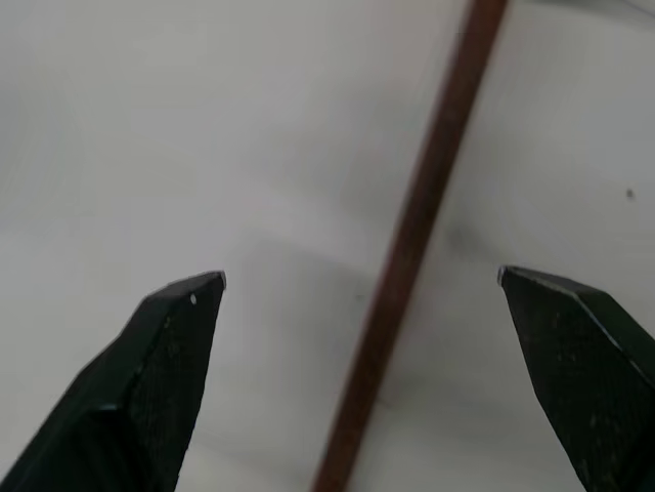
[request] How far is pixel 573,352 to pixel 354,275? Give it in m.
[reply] 0.071 meters
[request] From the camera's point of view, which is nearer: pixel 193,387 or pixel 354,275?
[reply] pixel 193,387
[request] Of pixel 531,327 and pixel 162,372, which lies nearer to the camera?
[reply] pixel 162,372
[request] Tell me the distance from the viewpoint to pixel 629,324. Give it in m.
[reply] 0.068 meters
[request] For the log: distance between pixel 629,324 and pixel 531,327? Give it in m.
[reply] 0.022 meters
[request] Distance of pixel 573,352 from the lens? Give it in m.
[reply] 0.073 meters
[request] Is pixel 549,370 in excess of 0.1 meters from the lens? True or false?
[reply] false
